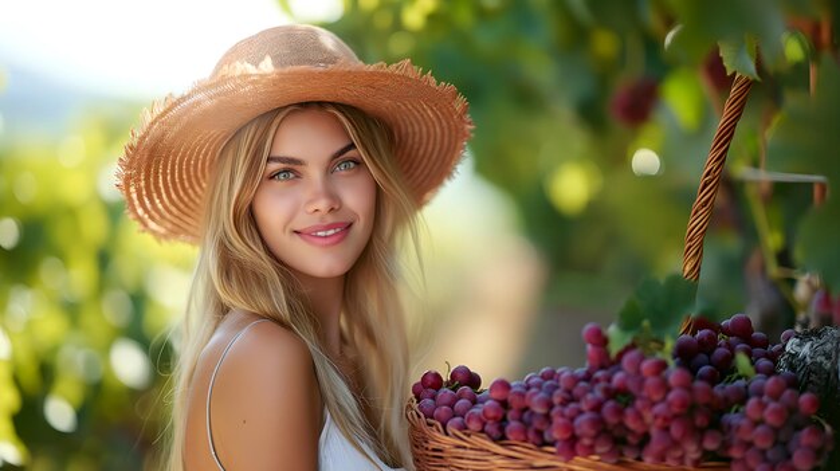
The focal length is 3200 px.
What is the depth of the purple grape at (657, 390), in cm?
260.3
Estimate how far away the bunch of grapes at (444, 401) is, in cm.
278.2
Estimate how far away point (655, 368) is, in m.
2.610
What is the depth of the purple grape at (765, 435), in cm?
260.0
